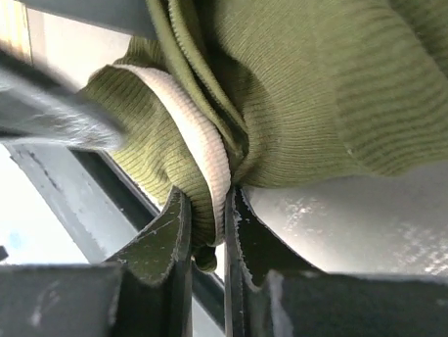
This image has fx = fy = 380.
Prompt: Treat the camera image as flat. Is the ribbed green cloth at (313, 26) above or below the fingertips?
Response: Above.

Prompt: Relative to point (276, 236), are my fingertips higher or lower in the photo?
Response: Higher.

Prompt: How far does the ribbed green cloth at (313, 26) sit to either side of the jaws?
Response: 24 mm right.

